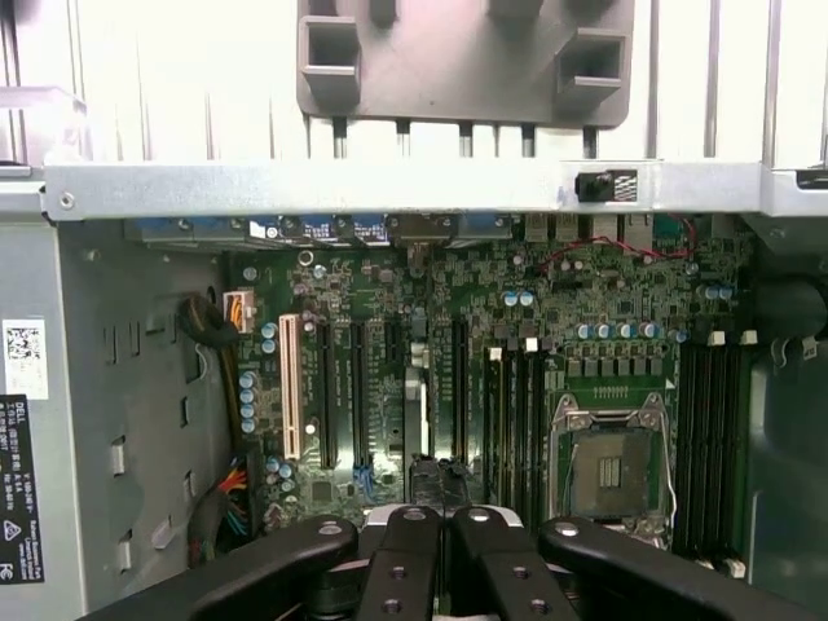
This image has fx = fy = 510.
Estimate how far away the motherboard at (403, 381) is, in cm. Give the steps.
Actual size ≈ 27.6 cm
Opposite edges: (239, 381), (686, 381)
Apparent size = 686 - 239 = 447 px
Depth = focal length × actual size / apparent size = 510 × 27.6 / 447 = 31.5 cm
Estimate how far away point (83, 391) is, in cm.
17.2
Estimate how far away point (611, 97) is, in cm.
31.8
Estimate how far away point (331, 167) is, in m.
0.155
